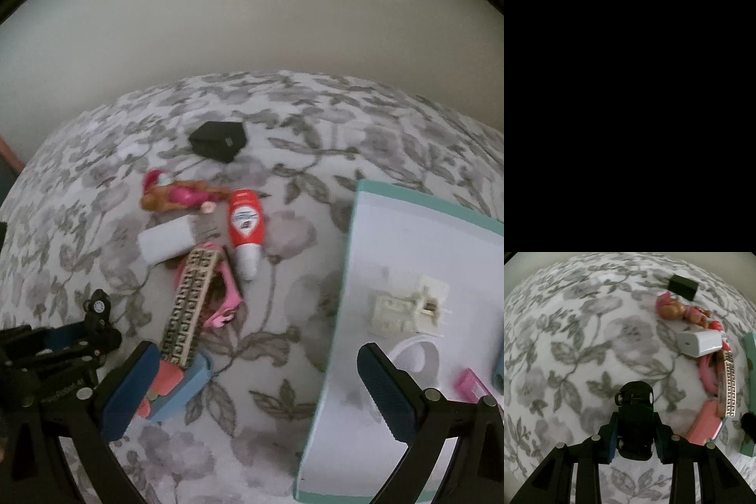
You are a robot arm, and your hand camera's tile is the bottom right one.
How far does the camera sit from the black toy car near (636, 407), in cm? 10.5 cm
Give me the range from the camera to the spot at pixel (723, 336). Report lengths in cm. 12.9 cm
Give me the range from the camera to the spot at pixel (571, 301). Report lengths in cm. 16.2 cm
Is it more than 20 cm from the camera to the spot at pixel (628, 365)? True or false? false
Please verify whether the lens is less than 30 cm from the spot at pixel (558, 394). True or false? true
